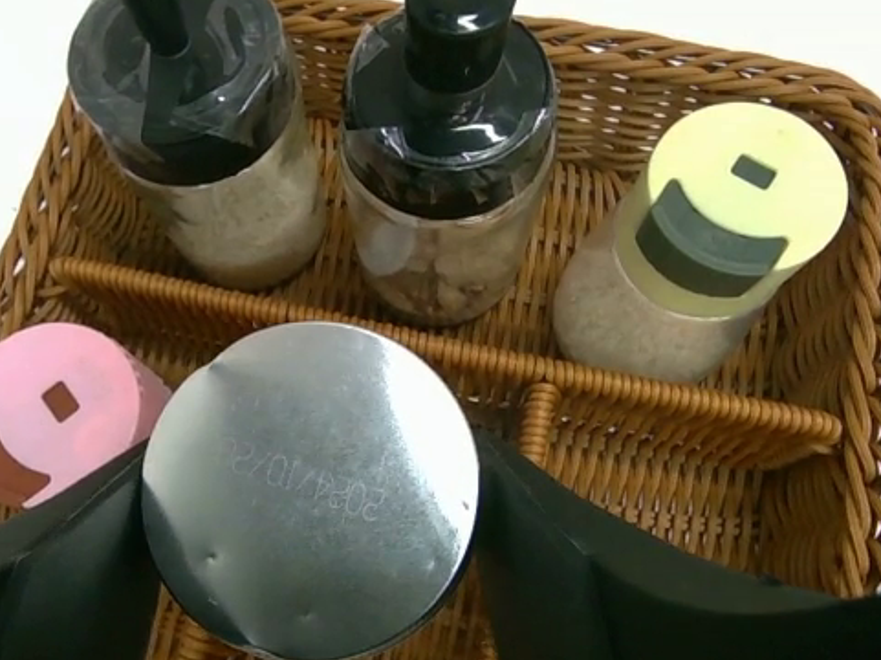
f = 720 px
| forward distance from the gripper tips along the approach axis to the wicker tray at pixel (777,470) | 0.046 m |
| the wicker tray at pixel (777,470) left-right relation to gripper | Right |
